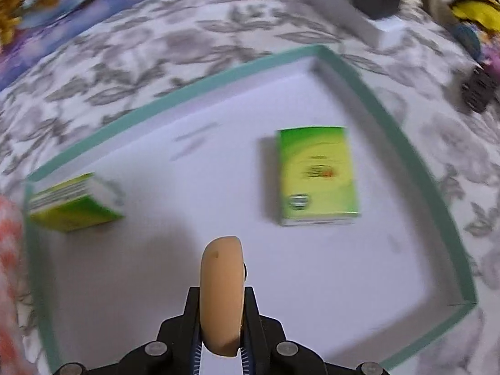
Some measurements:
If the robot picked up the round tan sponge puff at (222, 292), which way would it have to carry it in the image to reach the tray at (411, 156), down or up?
Up
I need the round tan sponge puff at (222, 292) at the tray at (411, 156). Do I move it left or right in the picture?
Right
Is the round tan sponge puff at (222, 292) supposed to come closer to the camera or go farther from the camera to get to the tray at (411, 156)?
Farther
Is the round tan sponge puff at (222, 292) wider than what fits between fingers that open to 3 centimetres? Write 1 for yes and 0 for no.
0
